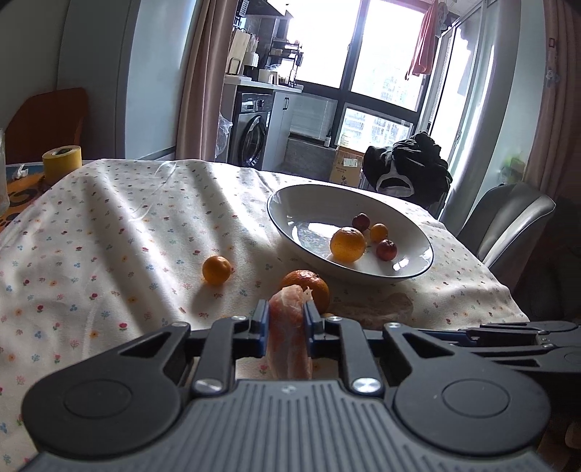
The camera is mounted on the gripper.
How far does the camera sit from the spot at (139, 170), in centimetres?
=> The spot at (139, 170) appears at a camera distance of 41.7 centimetres.
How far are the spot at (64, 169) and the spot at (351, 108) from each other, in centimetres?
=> The distance separating the spot at (64, 169) and the spot at (351, 108) is roughly 270.0 centimetres.
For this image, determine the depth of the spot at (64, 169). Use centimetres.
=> The estimated depth of the spot at (64, 169) from the camera is 32.2 centimetres.
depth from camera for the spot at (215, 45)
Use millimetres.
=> The camera sees the spot at (215, 45) at a depth of 940 millimetres.
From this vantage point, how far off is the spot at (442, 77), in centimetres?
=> The spot at (442, 77) has a depth from the camera of 161.7 centimetres.
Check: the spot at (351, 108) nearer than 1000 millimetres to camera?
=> nope
